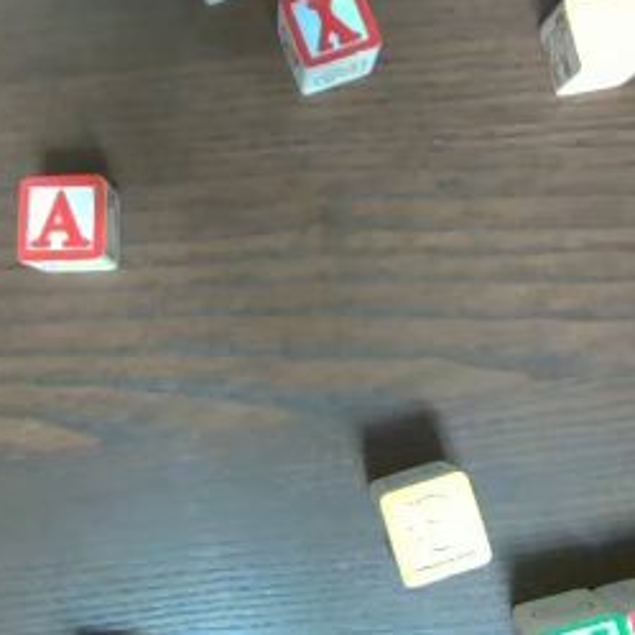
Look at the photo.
The yellow-faced cube at (x=432, y=526) has a width of three centimetres.
